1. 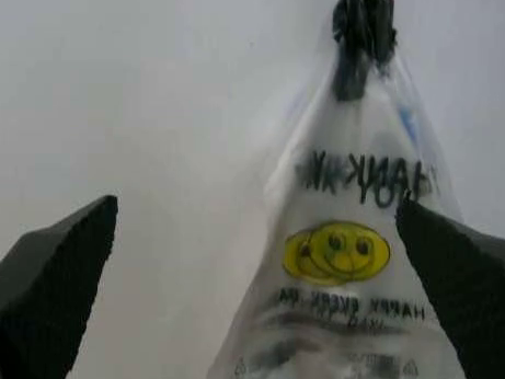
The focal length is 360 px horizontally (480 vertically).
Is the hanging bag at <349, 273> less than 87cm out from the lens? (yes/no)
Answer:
Yes.
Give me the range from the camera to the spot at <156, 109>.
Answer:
~42.7cm.
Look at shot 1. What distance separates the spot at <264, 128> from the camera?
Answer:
~46.1cm.
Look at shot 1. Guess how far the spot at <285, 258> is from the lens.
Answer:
~48.3cm.
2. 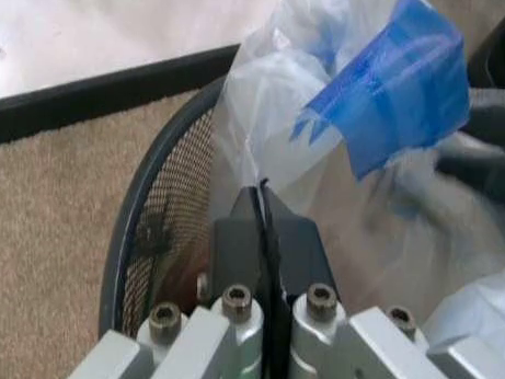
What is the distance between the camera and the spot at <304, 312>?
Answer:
~8.9cm.
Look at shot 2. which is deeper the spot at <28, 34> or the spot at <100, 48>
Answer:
The spot at <100, 48>.
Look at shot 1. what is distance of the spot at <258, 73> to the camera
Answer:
~44.9cm.
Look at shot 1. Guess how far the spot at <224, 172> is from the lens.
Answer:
~45.7cm.
